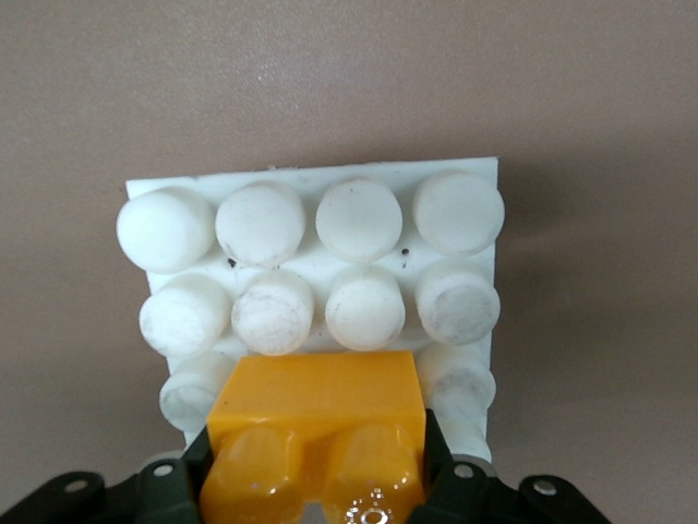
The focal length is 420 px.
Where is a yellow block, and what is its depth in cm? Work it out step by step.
Pixel: (325, 428)
Opposite edges: (209, 438), (423, 436)
Apparent size = sqrt((423 - 209)^2 + (438 - 436)^2) = 214 px
True size: about 6.2 cm
Distance = focal length * true size / apparent size = 420 * 6.2 / 214 = 12.2 cm
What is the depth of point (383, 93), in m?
0.143
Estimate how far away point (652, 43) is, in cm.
13.8
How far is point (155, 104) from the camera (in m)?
0.144
